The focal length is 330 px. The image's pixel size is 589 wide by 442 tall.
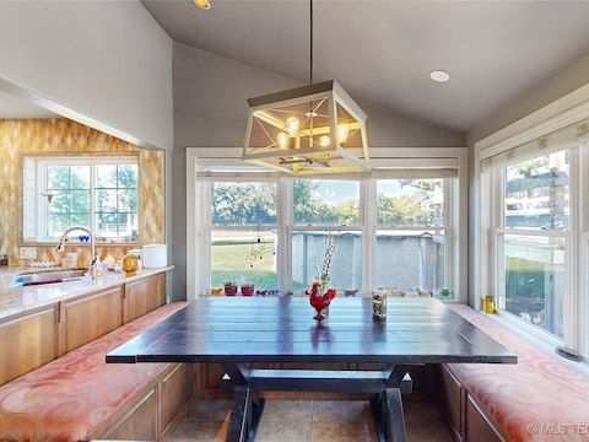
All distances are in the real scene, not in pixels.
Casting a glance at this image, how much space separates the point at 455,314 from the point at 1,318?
2.69 metres

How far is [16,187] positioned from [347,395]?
3890 mm

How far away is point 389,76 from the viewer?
258 centimetres

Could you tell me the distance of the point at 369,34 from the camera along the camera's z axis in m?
2.17

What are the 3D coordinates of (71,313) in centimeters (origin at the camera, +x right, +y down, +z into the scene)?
(-148, 62, 234)

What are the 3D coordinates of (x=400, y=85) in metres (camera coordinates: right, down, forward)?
(0.89, -1.13, 2.65)

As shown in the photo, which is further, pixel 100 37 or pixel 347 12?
pixel 100 37

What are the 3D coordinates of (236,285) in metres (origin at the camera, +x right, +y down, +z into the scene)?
(-0.60, 0.68, 3.51)

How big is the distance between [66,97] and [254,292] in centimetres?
220

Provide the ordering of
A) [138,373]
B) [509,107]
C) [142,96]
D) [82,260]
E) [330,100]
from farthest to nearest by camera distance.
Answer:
[82,260] > [142,96] > [509,107] > [138,373] > [330,100]

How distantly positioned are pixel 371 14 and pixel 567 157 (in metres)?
1.51

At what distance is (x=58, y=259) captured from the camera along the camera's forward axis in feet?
11.8

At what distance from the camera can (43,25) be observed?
202 cm

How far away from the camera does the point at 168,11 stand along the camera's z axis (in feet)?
9.45

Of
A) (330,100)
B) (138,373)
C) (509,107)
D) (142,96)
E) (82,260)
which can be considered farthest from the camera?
(82,260)

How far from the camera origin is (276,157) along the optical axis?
67.8 inches

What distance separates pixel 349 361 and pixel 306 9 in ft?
7.12

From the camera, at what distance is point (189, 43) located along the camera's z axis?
3395 millimetres

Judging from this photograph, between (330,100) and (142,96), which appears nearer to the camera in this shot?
(330,100)

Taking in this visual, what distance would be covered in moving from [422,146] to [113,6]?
111 inches

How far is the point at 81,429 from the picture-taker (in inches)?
60.0

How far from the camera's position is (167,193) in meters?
3.46
